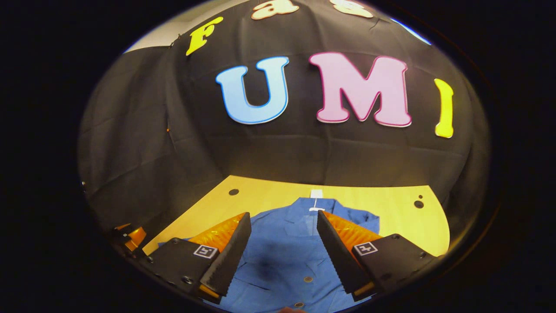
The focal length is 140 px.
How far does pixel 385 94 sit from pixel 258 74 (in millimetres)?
462

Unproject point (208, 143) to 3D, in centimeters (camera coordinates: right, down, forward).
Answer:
(-38.6, -10.6, 67.4)

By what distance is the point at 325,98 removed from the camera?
404 mm

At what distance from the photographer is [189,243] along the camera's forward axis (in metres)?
0.064

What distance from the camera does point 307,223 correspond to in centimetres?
40.8

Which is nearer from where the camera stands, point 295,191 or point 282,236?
point 282,236

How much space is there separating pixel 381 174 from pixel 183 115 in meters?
0.981

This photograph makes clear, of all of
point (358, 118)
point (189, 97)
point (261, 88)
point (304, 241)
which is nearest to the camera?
point (304, 241)

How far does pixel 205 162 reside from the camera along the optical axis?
2.185 feet

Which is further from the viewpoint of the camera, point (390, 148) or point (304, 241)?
point (390, 148)

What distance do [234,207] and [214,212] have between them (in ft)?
0.302

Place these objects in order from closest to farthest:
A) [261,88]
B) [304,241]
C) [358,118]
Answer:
[304,241] < [358,118] < [261,88]

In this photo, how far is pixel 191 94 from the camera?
521 millimetres

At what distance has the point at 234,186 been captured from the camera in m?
0.673

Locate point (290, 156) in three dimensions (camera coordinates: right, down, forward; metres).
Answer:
(0.047, -0.022, 0.585)

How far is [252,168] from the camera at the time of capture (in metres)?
0.695

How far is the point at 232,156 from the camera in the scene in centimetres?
68.4

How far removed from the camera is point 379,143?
16.31 inches

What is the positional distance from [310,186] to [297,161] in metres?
0.148

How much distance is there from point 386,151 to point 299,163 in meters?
0.375

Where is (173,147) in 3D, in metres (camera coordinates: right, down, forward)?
(-0.538, -0.076, 0.541)

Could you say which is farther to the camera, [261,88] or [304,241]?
[261,88]

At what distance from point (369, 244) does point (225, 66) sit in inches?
27.21
